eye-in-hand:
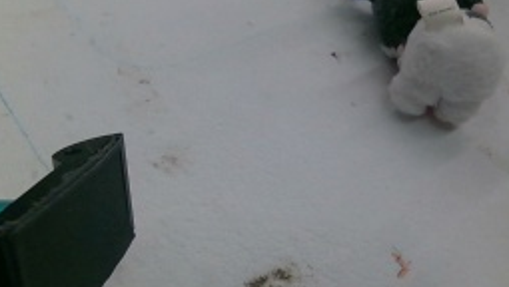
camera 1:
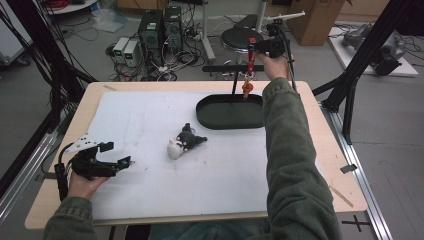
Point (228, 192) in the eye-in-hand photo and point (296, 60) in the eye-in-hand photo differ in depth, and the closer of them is point (228, 192) in the eye-in-hand photo.
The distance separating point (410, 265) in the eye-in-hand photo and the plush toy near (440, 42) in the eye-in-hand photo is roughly 4.1 in.
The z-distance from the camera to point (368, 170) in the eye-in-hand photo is 8.0 in.
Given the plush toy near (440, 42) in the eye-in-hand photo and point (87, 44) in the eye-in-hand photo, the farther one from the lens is point (87, 44) in the eye-in-hand photo.
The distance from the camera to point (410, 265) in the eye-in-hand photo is 6.7 in.
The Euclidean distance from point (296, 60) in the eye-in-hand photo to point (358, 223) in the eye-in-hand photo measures 4.4 in.
